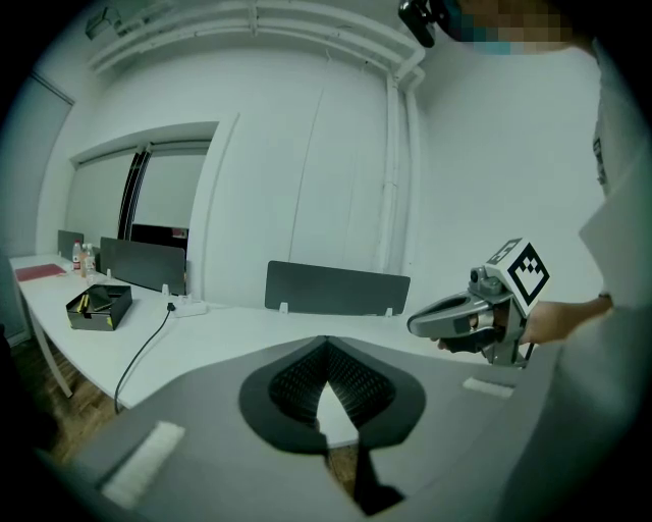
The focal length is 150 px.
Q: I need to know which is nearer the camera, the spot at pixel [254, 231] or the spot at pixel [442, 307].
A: spot at pixel [442, 307]
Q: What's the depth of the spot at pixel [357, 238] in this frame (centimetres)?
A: 90.6
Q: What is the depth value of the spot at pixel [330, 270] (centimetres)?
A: 74.6
